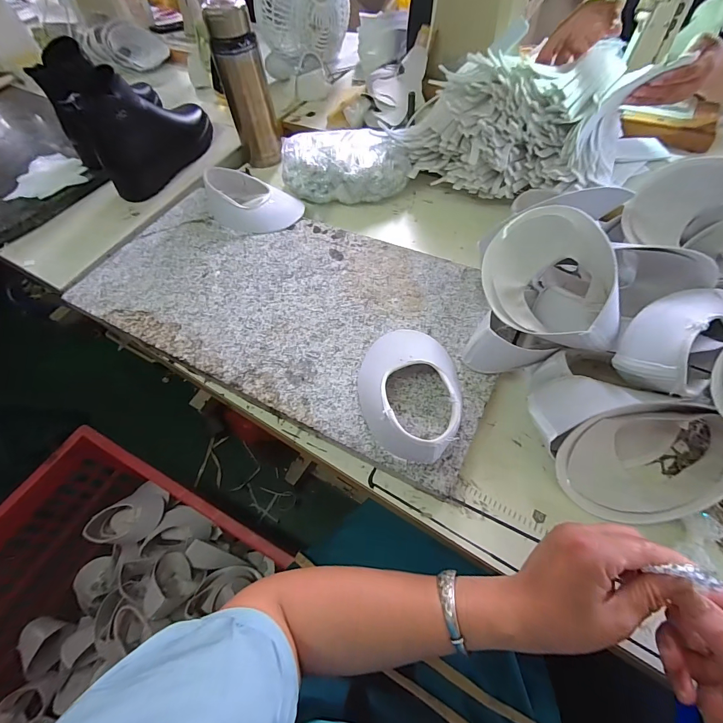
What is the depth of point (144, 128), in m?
0.63
